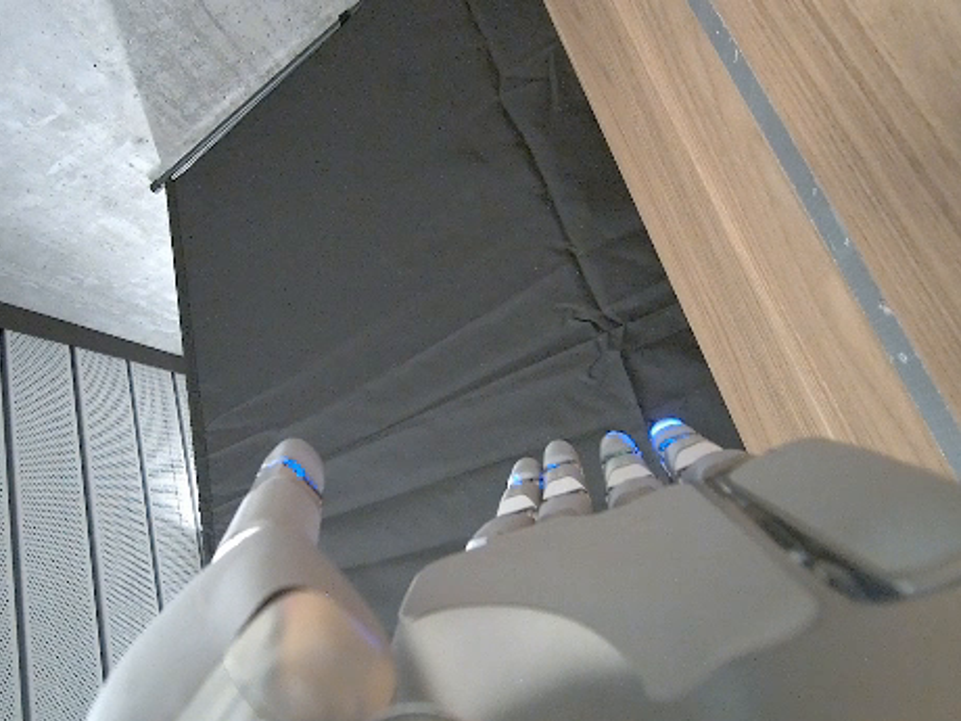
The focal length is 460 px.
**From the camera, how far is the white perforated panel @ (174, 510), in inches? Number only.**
67.1

